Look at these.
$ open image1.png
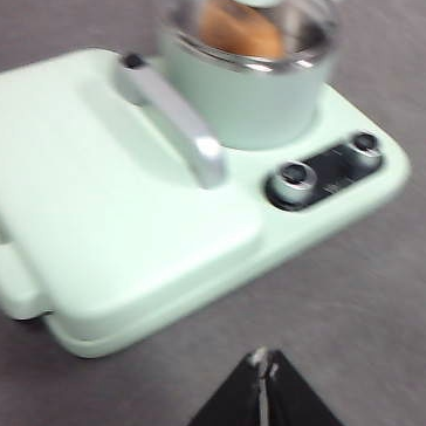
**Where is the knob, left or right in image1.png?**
right

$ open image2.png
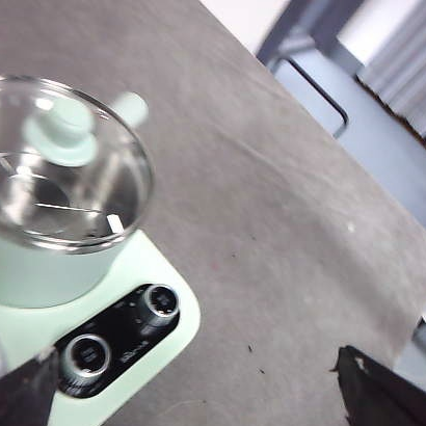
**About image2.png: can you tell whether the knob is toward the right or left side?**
left

